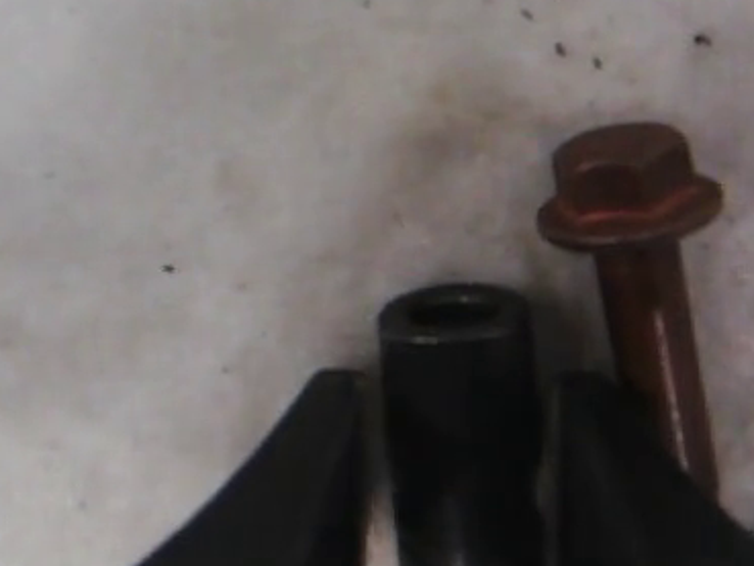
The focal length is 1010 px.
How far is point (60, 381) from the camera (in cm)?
12.1
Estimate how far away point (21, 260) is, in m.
0.12
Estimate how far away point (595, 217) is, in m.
0.11
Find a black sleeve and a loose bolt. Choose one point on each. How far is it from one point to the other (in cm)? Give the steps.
Black sleeve: pixel (460, 464), depth ≈ 10.9 cm
Loose bolt: pixel (644, 289), depth ≈ 11.1 cm
Difference in the image plane ≈ 2.7 cm
Depth difference = 11.1 − 10.9 = 0.2 cm
Distance = √(difference in the image plane² + depth difference²) = √(2.7² + 0.2²) = 2.7 cm
